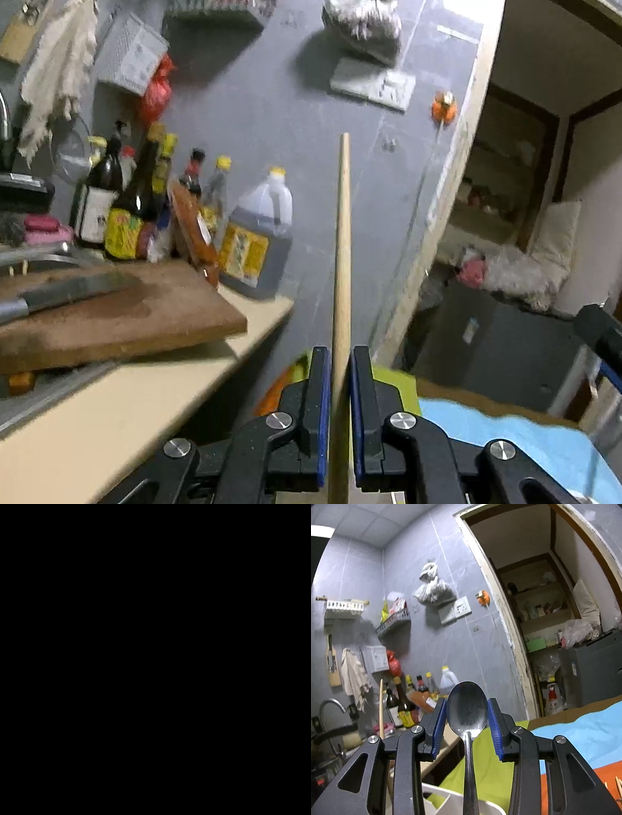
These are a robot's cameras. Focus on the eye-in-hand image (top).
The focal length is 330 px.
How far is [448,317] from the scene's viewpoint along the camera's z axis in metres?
1.295

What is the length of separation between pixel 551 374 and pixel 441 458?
1.319 m

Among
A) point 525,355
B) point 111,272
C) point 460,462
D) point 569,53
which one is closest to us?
point 460,462

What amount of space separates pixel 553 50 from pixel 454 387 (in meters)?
1.776

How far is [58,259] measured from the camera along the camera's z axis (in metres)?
0.458

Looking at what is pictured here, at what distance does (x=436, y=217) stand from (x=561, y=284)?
1.122 meters

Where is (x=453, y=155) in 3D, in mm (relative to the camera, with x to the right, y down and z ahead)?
(296, -208, 627)

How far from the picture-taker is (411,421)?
0.074 meters

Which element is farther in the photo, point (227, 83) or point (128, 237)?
point (227, 83)

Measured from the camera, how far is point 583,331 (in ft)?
0.363

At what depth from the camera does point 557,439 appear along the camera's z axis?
314 millimetres

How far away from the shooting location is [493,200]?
1776mm

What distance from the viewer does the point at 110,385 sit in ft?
0.799

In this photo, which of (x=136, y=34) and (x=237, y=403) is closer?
(x=136, y=34)

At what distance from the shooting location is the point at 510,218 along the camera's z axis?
1.755 metres

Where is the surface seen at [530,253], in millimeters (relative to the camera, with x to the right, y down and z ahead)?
(1257, -11, 1584)

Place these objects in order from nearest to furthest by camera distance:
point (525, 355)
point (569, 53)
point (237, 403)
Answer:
point (237, 403), point (525, 355), point (569, 53)

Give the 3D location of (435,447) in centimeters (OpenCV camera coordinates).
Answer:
(2.9, 4.6, 6.3)

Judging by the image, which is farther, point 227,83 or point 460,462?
point 227,83

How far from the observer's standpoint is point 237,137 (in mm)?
693

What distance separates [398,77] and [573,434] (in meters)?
0.754

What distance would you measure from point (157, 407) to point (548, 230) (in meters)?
1.835

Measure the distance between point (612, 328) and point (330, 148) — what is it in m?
0.622
